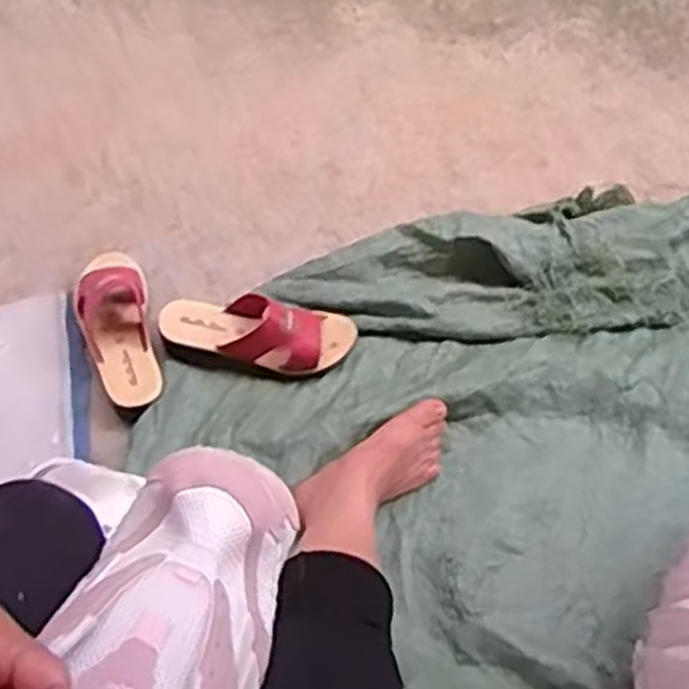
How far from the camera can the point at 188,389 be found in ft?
3.499

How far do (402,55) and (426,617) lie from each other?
0.908m

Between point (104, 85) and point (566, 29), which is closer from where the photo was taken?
point (104, 85)

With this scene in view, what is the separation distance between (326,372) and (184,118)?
1.546ft

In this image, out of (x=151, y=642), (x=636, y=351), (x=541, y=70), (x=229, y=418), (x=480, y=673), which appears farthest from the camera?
(x=541, y=70)

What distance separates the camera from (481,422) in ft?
3.557

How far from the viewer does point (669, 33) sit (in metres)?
1.595

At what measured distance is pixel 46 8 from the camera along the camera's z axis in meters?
1.454

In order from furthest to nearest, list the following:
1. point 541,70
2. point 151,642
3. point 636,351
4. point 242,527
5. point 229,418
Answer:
point 541,70
point 636,351
point 229,418
point 242,527
point 151,642

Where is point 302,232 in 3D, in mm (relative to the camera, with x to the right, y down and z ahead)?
(-57, -149, 1243)

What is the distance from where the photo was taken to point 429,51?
1.494 m

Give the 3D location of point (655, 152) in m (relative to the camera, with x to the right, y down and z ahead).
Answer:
(0.459, -0.283, 1.405)

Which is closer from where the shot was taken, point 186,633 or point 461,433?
point 186,633

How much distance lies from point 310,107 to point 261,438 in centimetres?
58.3

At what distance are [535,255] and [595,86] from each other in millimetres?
448

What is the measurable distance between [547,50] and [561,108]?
140mm

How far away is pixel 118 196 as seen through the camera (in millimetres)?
1236

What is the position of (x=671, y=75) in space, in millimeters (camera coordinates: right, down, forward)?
(522, -429, 1524)

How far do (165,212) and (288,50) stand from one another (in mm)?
393

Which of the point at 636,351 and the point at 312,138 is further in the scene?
the point at 312,138

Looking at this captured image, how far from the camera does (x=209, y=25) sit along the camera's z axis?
1478 millimetres

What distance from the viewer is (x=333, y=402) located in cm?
107.0

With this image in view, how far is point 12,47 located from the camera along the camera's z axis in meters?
1.379
